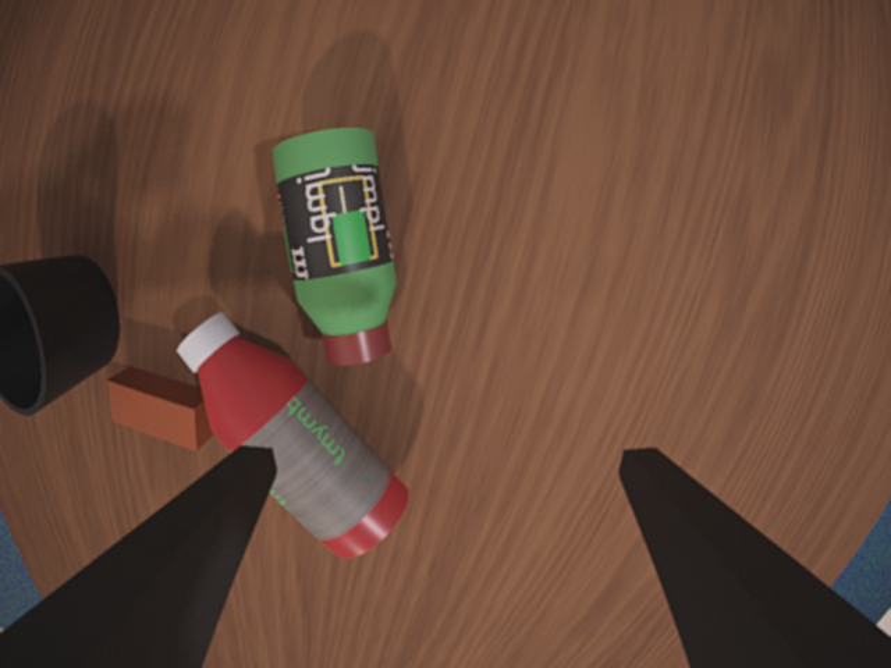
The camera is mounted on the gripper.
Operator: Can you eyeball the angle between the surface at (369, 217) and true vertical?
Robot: 36°.
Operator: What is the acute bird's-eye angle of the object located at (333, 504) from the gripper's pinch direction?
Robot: 53°.
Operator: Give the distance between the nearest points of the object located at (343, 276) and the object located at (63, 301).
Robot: 5 inches.
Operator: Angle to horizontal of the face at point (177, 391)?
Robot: 90°.
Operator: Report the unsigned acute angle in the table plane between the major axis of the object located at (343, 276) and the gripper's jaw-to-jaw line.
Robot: 82°.
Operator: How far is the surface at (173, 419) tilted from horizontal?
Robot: 0°.
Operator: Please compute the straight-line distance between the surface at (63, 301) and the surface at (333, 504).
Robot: 7 inches.
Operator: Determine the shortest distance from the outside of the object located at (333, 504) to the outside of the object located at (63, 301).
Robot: 3 inches.
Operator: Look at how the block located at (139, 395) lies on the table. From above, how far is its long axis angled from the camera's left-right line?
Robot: 12°.
